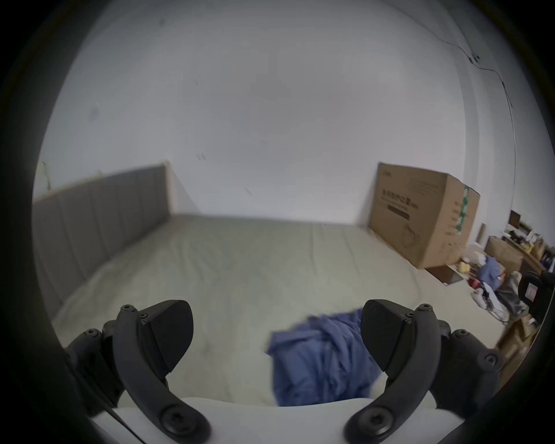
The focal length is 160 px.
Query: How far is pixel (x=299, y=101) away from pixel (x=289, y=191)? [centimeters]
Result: About 61.2 cm.
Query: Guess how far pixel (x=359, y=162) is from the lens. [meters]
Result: About 1.016 m.
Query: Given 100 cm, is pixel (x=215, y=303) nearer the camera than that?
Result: Yes.
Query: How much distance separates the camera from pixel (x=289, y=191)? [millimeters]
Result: About 1083 mm.
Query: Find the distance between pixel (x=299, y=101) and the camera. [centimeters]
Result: About 85.6 cm.
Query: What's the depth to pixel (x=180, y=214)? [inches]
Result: About 42.2 in.
